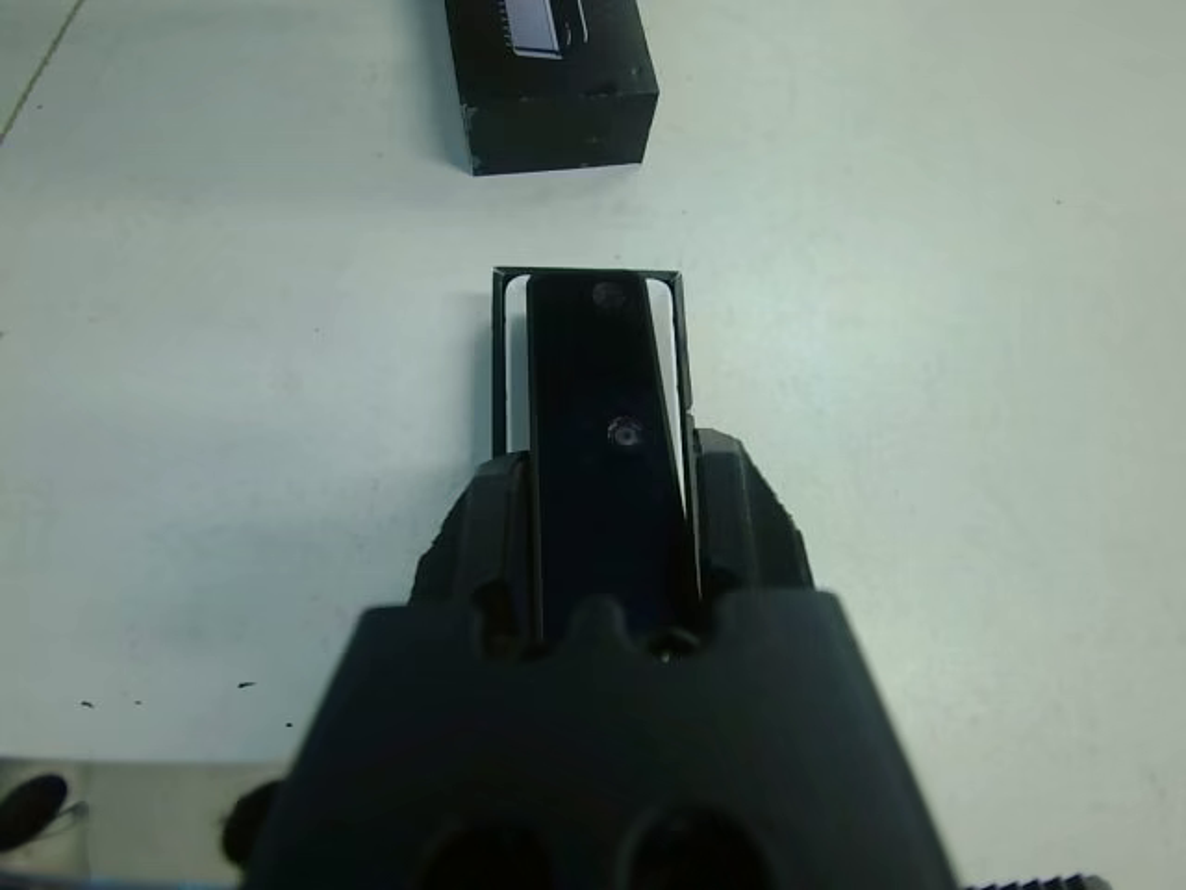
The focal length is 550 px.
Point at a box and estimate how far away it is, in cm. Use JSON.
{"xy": [558, 88], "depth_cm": 14.7}
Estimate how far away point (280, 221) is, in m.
0.16
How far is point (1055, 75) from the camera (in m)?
0.20
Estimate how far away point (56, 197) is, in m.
0.15
